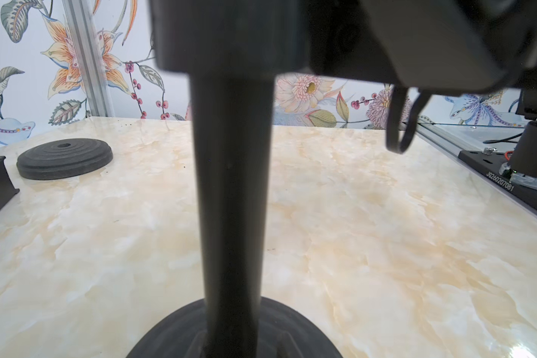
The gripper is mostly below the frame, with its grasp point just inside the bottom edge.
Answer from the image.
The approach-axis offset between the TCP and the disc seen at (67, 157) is 25.3 centimeters.
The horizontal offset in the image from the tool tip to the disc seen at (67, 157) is 22.5 centimeters to the left.
